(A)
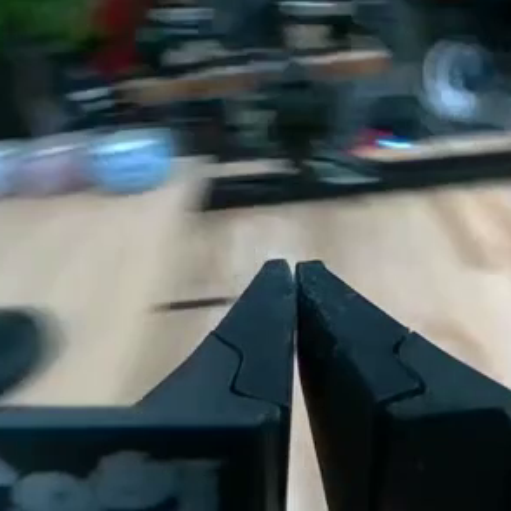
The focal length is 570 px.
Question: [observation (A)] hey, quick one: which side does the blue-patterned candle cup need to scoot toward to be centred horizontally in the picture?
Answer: right

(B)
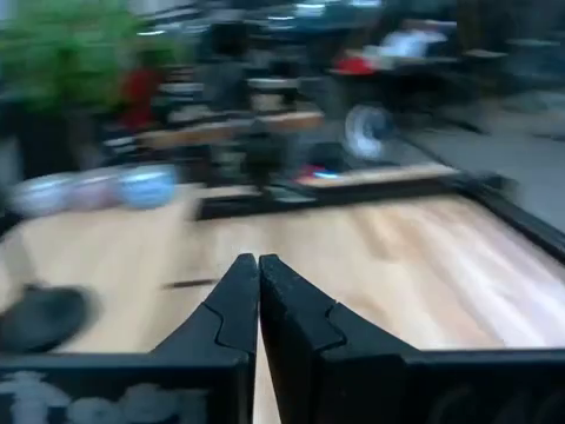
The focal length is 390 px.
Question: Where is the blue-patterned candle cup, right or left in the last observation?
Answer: left

